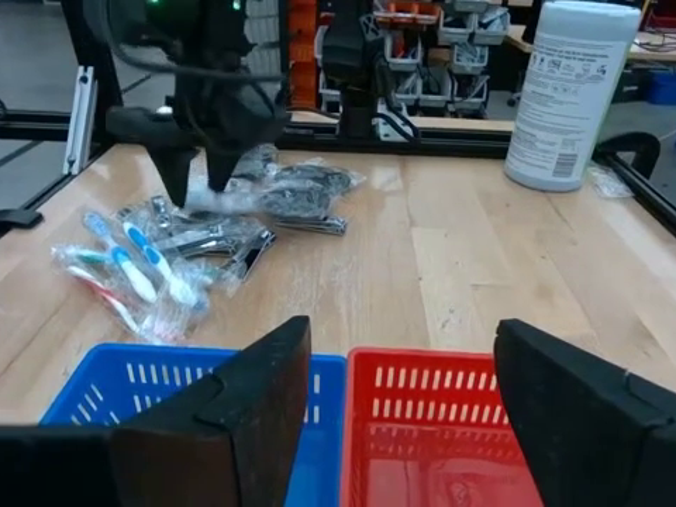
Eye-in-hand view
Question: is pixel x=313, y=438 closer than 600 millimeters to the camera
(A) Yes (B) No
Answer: A

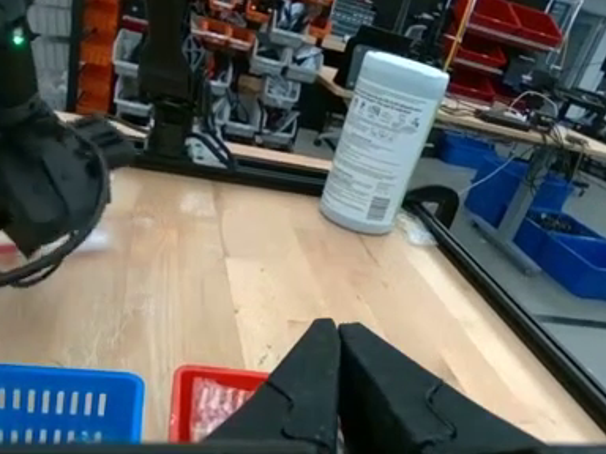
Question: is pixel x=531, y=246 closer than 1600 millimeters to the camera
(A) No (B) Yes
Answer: A

